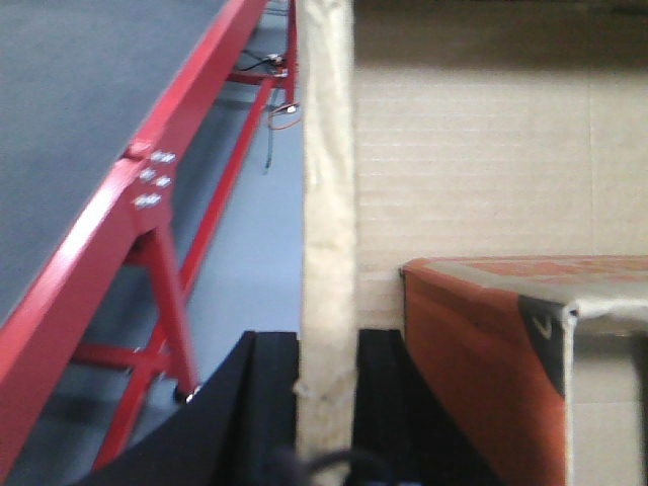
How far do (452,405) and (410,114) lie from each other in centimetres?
14.4

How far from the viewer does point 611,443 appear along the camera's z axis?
0.250 m

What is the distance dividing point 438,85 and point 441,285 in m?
0.121

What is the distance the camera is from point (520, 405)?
134 mm

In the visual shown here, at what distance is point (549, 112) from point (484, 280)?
0.476 ft

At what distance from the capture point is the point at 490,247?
0.248 m

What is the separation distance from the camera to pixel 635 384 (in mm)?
246

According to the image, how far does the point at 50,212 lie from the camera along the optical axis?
61.2 centimetres

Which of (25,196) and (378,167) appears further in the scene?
(25,196)

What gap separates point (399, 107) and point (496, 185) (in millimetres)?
65

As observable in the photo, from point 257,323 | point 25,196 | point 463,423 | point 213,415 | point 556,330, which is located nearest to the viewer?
point 213,415

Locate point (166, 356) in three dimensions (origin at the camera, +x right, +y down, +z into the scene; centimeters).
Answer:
(-35.2, 32.7, 121.2)

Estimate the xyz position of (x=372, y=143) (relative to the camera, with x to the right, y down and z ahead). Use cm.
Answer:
(3.3, -4.3, 27.2)

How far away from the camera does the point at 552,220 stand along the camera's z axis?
26.2 centimetres

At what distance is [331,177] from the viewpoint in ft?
0.316

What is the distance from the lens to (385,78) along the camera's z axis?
0.262 meters

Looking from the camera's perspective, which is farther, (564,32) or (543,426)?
(564,32)

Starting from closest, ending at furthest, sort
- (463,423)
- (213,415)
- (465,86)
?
(213,415) < (463,423) < (465,86)

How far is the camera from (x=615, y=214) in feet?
0.946

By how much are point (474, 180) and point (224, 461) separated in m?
0.202

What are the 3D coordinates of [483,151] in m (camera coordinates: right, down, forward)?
(0.087, -0.036, 0.255)

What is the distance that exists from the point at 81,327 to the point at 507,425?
58.7 centimetres

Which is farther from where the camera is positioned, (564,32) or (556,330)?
(564,32)
